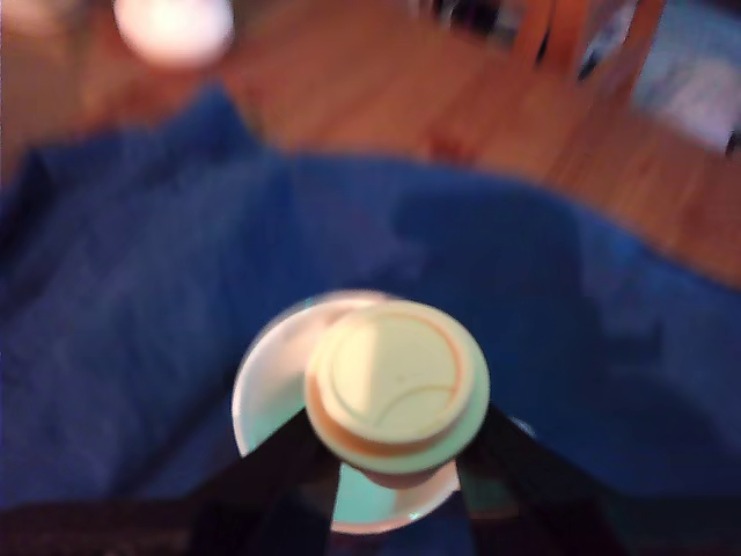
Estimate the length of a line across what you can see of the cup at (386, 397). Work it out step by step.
Real size ≈ 3.4 cm
Endpoints: (334, 453), (457, 323)
Apparent size = √((457 - 334)² + (453 - 323)²) = 179 px
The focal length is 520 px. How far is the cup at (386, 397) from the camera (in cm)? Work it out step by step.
Distance = focal length · real size / apparent size = 520 · 3.4 / 179 = 9.9 cm
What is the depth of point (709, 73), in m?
1.541
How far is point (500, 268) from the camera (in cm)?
28.7
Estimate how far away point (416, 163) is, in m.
0.296
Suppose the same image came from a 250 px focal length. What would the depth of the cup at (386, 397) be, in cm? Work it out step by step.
Distance = focal length · real size / apparent size = 250 · 3.4 / 179 = 4.7 cm
